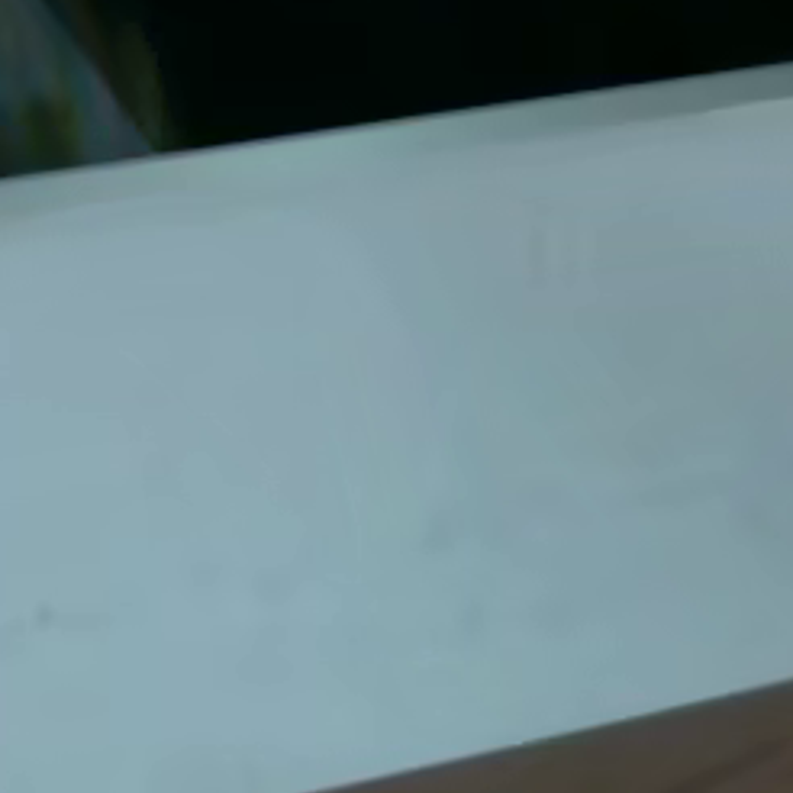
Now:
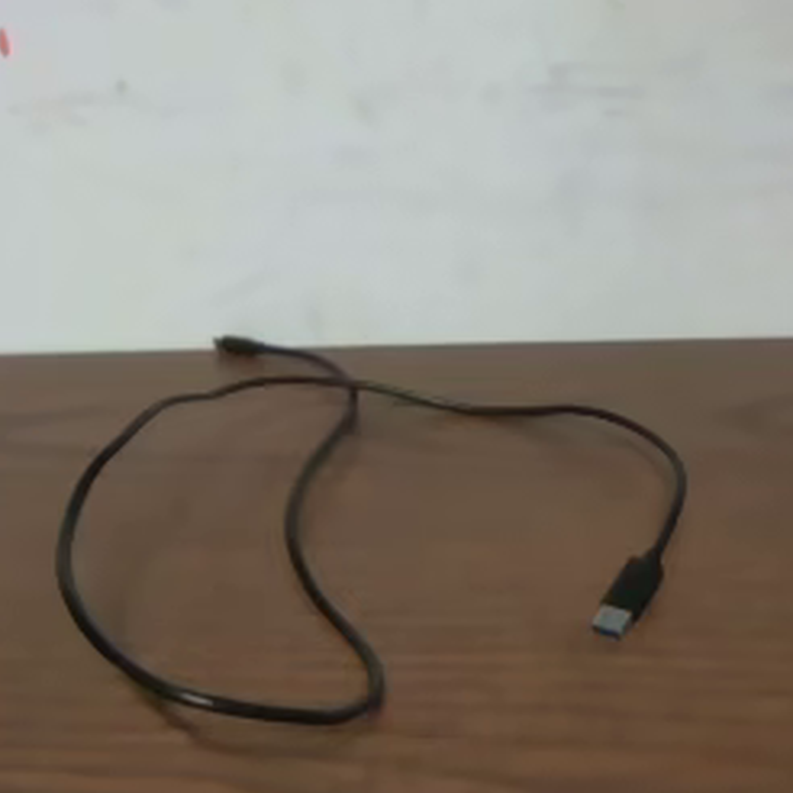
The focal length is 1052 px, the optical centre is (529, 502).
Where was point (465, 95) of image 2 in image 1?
[361, 560]
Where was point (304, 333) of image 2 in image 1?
[245, 792]
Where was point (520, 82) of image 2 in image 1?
[407, 539]
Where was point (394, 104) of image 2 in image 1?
[298, 580]
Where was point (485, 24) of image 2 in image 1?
[367, 500]
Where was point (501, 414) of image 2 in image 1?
out of view
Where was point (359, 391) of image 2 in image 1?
out of view
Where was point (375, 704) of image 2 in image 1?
out of view
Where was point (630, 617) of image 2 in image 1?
out of view
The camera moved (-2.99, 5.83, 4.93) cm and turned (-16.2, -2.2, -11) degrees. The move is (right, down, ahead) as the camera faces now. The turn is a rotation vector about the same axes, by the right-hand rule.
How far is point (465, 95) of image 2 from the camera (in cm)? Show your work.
Match in image 1: (361, 560)
Lens distortion: small
With the camera's turn undone = (361, 560) rotated by (16.2, 2.2, 11) degrees = (419, 230)
Disparity in y = 230 − 95 = 135 px
Pixels from centre = 230 − 502 = -272 px
Depth = (focal length × move down − pixels from centre × move ahead) ÷ disparity = (1052 × 5.83 − (-272) × 4.93) ÷ 135 = (6133.16 − (-1340.96)) ÷ 135 = 7474.12 ÷ 135 = 55.4 cm
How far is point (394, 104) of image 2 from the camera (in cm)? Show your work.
Match in image 1: (298, 580)
Lens distortion: small
With the camera's turn undone = (298, 580) rotated by (16.2, 2.2, 11) degrees = (353, 238)
Disparity in y = 238 − 104 = 134 px
Pixels from centre = 238 − 502 = -264 px
Depth = (focal length × move down − pixels from centre × move ahead) ÷ disparity = (1052 × 5.83 − (-264) × 4.93) ÷ 134 = (6133.16 − (-1301.52)) ÷ 134 = 7434.68 ÷ 134 = 55.5 cm
